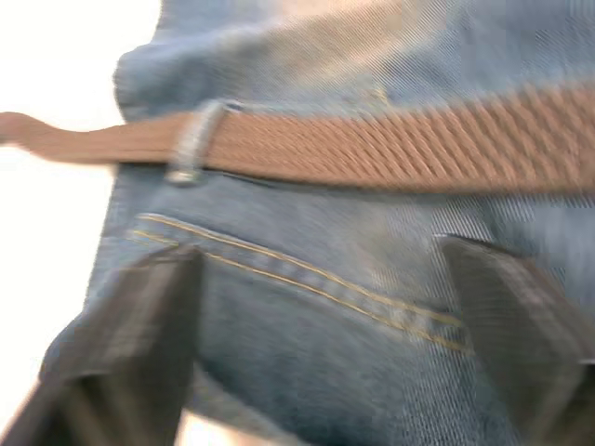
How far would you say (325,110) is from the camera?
0.143m

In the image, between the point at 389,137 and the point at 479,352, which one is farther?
the point at 389,137

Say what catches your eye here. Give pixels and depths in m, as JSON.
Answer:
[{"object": "belt", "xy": [371, 149], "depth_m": 0.123}]

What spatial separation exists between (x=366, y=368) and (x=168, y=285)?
60 millimetres

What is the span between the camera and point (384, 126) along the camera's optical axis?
0.406ft

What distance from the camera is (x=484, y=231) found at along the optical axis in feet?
0.334

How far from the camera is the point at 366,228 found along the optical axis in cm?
12.0

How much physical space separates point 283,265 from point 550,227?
0.076 meters

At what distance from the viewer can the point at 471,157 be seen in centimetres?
10.5

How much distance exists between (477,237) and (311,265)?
50 millimetres

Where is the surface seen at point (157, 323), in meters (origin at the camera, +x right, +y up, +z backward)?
(-0.025, -0.019, -0.064)

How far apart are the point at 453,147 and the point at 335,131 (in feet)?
0.140

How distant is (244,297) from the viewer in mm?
117

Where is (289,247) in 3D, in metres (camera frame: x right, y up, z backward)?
(-0.003, -0.009, -0.122)

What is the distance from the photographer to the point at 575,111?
9.5 cm

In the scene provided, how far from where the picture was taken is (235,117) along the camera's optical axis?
158 mm

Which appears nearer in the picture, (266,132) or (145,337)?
(145,337)

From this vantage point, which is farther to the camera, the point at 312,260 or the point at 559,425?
the point at 312,260
